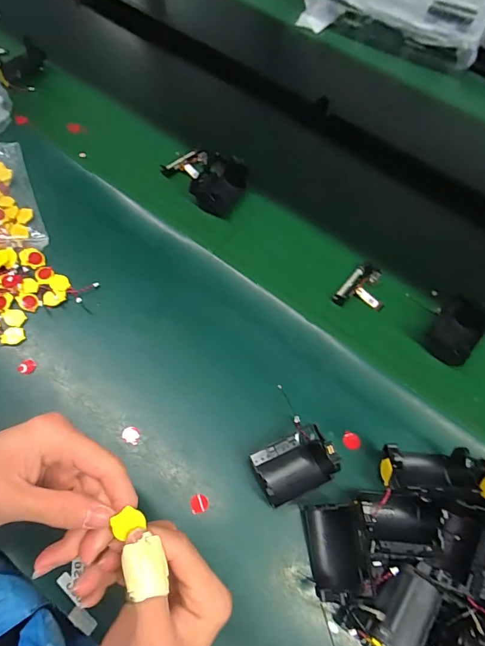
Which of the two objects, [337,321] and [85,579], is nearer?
[85,579]

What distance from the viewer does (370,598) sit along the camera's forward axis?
29.5cm

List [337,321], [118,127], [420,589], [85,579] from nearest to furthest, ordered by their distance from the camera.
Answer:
[85,579] → [420,589] → [337,321] → [118,127]

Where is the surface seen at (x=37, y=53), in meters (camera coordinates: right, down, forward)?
(-0.313, -0.399, 0.605)

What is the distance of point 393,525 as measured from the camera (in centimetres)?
33.6

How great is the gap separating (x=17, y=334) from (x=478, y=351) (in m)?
0.508

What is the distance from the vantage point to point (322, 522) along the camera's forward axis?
0.334 m

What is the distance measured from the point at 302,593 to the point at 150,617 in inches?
6.81

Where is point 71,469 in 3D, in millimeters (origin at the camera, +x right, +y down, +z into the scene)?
(-112, 96, 231)

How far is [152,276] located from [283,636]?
368 millimetres

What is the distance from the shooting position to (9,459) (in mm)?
205

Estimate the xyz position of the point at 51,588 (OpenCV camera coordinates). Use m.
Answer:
(-0.163, 0.227, 0.289)

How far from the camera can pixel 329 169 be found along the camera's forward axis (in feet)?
2.004

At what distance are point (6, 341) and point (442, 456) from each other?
0.456m

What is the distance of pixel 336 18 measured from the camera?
766 mm

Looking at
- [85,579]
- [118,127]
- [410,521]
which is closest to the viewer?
[85,579]

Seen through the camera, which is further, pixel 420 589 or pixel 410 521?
pixel 410 521

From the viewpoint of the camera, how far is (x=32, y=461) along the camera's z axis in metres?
0.211

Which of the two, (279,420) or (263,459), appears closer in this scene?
(263,459)

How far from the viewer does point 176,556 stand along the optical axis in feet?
0.732

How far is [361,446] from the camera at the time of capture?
0.374 meters

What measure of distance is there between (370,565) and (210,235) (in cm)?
39.9

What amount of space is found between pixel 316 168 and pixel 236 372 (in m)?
0.366
